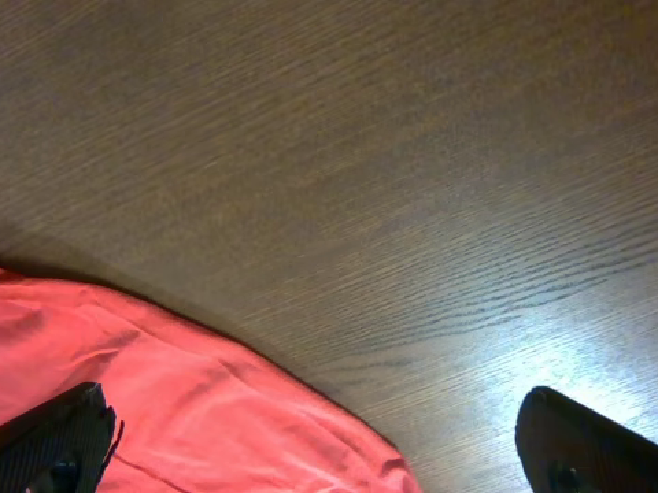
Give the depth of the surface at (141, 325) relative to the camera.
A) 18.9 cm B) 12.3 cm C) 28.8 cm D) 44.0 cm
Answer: C
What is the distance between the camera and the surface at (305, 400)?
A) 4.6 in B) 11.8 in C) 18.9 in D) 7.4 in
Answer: B
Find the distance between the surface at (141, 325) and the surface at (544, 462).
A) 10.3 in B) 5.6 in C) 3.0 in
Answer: A
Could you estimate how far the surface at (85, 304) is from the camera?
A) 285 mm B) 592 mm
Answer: A
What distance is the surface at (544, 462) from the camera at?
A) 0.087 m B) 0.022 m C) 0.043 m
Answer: A
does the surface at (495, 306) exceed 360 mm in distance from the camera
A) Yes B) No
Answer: B
